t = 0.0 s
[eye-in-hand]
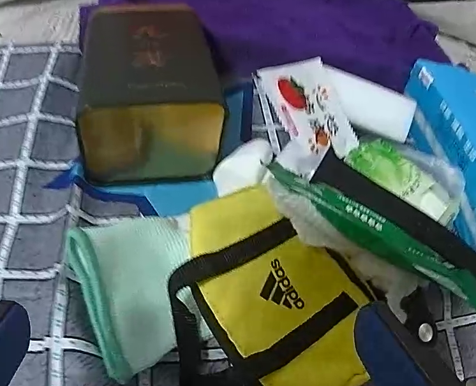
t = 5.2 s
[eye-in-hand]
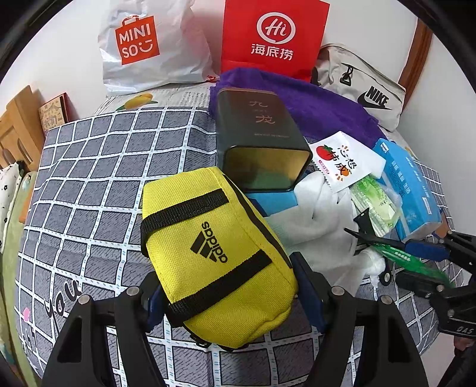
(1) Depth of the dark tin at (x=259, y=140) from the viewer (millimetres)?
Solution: 139
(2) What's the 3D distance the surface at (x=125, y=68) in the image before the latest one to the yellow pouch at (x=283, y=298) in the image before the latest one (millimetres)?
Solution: 145
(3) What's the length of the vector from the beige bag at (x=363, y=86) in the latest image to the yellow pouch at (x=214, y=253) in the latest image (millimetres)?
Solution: 531
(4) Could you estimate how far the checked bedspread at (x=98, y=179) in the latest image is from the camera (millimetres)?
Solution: 174
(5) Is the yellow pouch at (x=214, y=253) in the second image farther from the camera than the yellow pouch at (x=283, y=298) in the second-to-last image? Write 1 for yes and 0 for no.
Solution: 0
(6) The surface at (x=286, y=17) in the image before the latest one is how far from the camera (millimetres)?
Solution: 402
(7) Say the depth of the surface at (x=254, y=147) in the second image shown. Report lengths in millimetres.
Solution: 136
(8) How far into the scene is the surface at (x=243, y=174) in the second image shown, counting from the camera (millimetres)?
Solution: 164
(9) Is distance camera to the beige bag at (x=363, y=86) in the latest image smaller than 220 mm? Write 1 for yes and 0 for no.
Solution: 0
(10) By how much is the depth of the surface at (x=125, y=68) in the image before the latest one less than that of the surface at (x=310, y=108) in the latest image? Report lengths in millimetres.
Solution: 115
